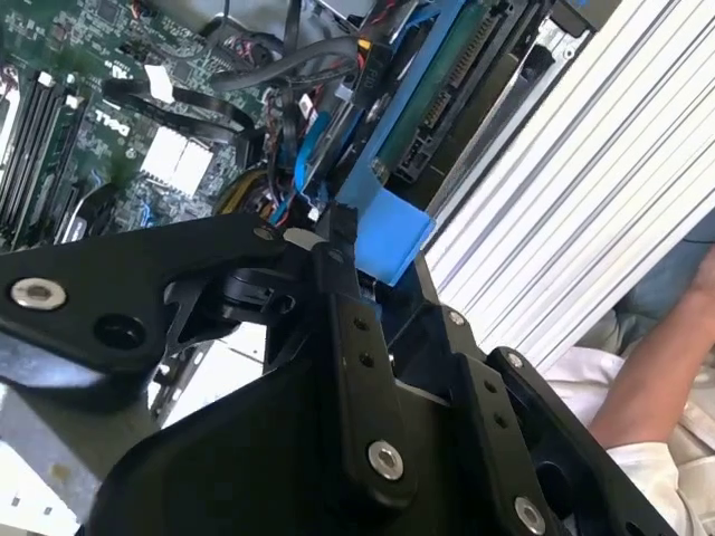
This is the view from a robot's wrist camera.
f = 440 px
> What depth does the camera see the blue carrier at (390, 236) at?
Approximately 136 mm
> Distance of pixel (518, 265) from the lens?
Approximately 451 mm
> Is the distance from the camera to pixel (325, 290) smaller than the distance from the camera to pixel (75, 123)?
Yes
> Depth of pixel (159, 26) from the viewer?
Approximately 315 mm
